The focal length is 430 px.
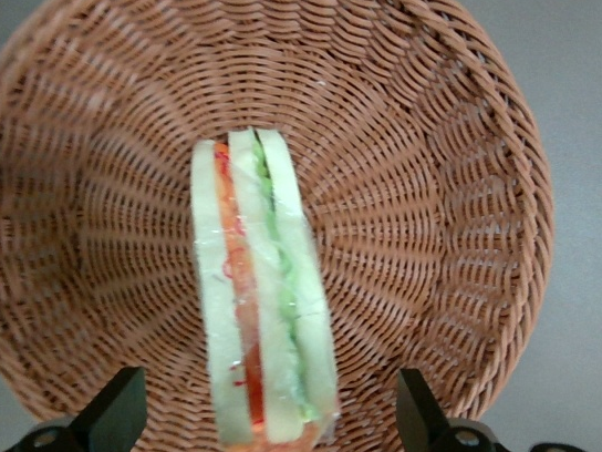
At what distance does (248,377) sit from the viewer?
0.15 m

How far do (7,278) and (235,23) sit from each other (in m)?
0.18

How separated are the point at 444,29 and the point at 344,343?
17.7 centimetres

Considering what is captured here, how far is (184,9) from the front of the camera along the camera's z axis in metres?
0.22

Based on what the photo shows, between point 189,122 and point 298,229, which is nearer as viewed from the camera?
point 298,229

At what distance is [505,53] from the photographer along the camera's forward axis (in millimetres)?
252

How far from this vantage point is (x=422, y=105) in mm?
234

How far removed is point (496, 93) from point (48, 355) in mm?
263

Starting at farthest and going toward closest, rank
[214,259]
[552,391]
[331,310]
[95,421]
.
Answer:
[552,391] → [331,310] → [214,259] → [95,421]

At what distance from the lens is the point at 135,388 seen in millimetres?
139

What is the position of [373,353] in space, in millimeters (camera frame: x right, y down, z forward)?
(45, 79, 262)

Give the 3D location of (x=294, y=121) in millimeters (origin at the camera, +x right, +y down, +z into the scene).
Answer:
(-3, -59, 243)

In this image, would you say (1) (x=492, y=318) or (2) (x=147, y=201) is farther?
(2) (x=147, y=201)

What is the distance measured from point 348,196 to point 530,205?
0.09 metres

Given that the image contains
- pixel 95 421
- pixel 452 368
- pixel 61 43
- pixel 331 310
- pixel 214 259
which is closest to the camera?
pixel 95 421

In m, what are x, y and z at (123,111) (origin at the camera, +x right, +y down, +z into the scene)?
(-0.100, -0.064, 0.244)

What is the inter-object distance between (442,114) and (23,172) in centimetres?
22.1

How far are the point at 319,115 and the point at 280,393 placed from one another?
0.503 feet

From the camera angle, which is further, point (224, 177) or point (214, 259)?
point (224, 177)

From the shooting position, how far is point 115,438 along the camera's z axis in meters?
0.12

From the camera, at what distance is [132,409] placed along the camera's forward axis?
0.445ft

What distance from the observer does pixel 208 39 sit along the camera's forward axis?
0.24m

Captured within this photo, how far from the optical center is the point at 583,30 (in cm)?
25.0
